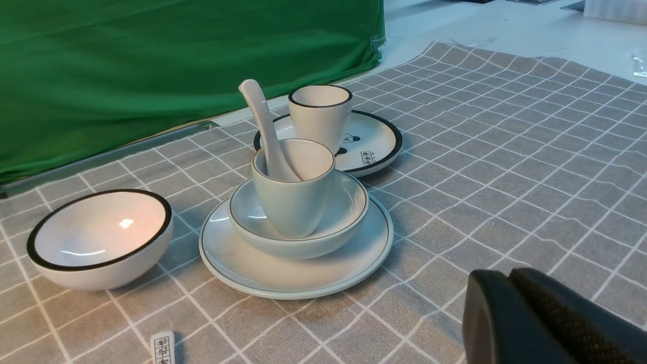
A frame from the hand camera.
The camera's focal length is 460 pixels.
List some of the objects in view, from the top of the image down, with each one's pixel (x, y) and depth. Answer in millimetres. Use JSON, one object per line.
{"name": "green cloth", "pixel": [80, 79], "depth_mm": 563}
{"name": "white utensil handle", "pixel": [253, 95], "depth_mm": 391}
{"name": "white spoon", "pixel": [277, 168], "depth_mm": 418}
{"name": "white bowl black rim", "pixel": [32, 253], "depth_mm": 355}

